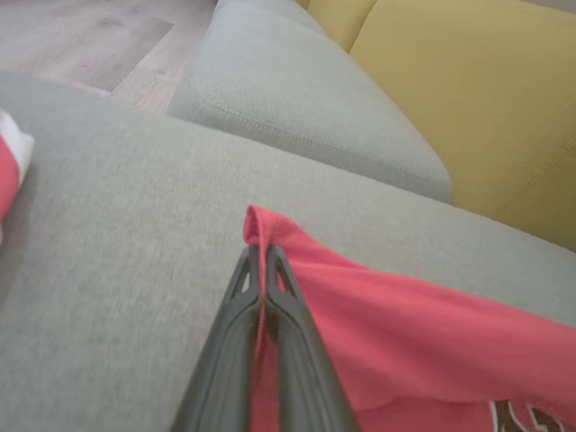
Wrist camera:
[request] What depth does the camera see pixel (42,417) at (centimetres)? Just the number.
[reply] 8.9
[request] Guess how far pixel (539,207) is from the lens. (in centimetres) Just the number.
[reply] 56.4
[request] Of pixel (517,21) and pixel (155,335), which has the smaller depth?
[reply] pixel (155,335)
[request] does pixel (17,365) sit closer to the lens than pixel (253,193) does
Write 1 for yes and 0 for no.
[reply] 1
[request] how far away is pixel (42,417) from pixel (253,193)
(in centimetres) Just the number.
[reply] 17.9
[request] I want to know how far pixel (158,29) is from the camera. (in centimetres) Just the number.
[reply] 169.2
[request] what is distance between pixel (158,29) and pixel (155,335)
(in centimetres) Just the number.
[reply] 207.6
